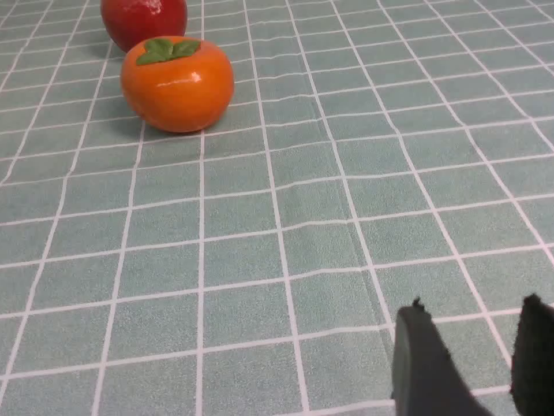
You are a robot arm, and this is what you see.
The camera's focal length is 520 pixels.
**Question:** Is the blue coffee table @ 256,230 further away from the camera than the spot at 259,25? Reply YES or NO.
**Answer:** NO

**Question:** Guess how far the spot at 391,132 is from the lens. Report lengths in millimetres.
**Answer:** It's about 393 mm away.

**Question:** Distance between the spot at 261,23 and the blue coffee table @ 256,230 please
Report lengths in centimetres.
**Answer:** 32 cm

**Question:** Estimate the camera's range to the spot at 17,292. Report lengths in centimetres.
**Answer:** About 31 cm.

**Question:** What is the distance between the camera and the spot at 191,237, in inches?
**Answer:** Estimated at 13 in.

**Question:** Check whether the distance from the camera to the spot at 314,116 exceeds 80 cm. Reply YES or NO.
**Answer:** NO

